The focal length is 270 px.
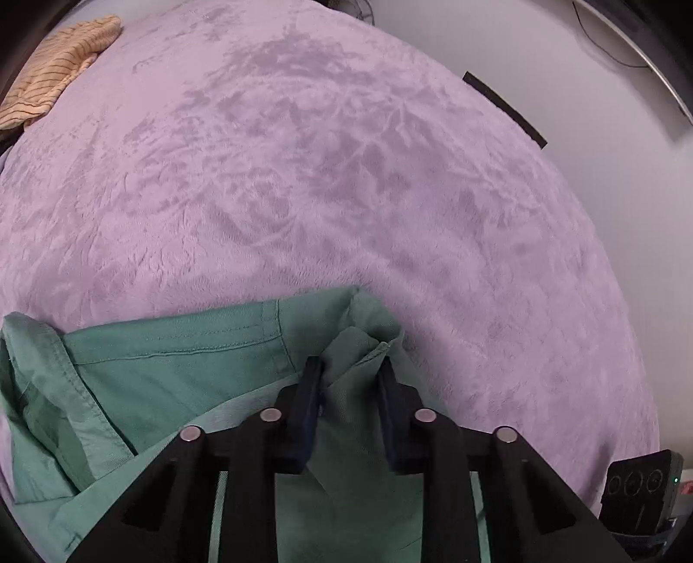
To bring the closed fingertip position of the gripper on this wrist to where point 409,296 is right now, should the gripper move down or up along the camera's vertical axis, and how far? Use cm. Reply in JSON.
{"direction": "up", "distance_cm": 3.4}

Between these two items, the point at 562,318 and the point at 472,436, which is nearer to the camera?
the point at 472,436

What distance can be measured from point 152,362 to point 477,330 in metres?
0.19

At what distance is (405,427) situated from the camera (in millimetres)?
74

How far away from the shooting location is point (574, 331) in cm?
15.2

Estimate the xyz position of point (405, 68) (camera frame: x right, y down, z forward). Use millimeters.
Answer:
(61, -239, 201)

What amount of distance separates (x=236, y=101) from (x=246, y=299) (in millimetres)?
185

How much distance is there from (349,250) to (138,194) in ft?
0.55

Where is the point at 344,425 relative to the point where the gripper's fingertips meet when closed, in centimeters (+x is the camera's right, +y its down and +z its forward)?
(-0.2, 2.3, -2.2)

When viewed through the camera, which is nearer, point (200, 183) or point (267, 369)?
point (267, 369)

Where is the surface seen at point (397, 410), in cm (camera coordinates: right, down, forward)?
(1.6, 3.8, 8.2)

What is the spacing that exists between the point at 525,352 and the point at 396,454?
5.42 inches

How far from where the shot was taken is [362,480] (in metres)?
0.10

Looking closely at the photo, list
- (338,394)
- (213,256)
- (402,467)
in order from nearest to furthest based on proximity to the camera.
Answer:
(402,467)
(338,394)
(213,256)

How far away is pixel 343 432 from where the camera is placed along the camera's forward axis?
0.356ft

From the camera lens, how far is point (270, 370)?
0.12 m

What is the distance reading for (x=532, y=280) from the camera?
15.7 centimetres

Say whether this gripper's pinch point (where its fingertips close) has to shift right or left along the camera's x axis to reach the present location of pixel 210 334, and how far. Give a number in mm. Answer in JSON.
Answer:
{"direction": "left", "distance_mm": 65}

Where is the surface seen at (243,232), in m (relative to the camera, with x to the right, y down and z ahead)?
(-0.064, -0.038, 0.152)

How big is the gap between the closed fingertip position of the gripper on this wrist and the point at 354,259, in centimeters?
6.3

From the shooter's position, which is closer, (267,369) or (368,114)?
(267,369)

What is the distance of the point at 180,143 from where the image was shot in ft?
0.53

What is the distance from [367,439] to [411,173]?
164 millimetres

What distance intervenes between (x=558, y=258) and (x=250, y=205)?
233 millimetres

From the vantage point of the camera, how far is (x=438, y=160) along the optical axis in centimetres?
17.0

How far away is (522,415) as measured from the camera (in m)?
0.15

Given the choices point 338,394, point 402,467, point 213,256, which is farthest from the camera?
point 213,256
